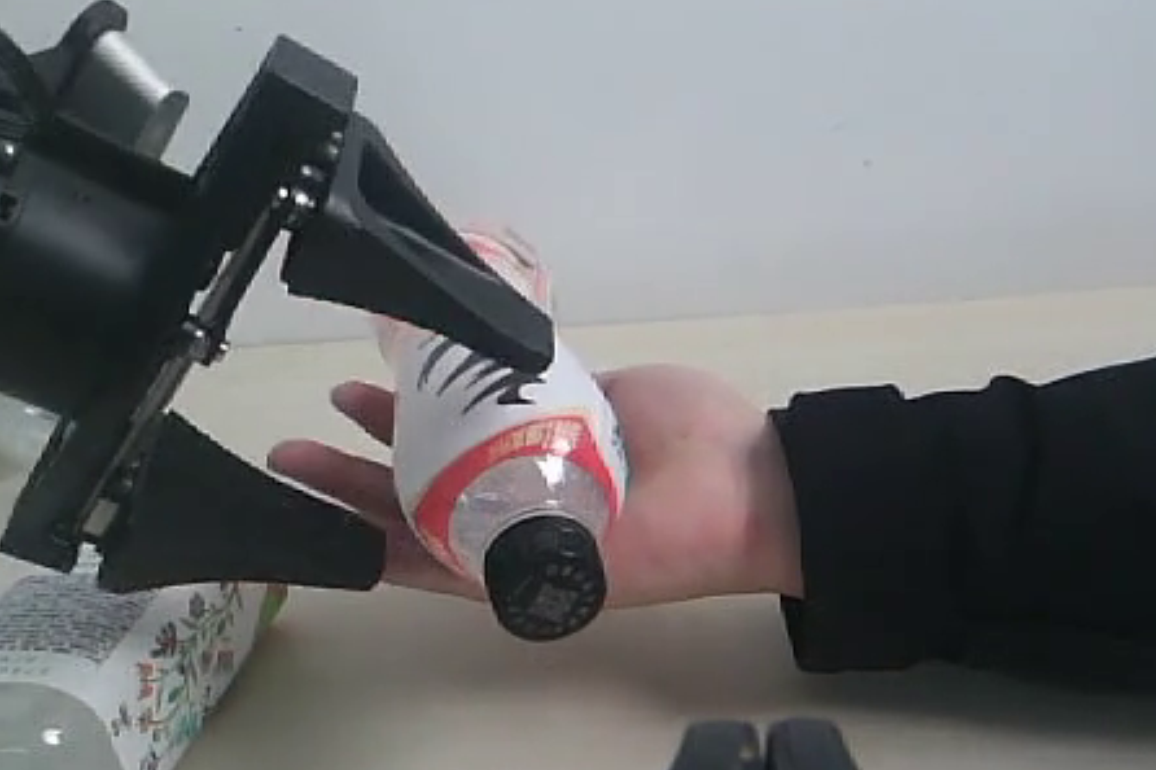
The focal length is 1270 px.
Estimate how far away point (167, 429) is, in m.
0.30
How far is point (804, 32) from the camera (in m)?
0.63
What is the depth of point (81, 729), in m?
0.35
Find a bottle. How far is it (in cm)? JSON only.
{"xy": [506, 442], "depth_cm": 30.8}
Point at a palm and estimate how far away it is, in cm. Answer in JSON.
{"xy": [685, 483], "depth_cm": 37.4}
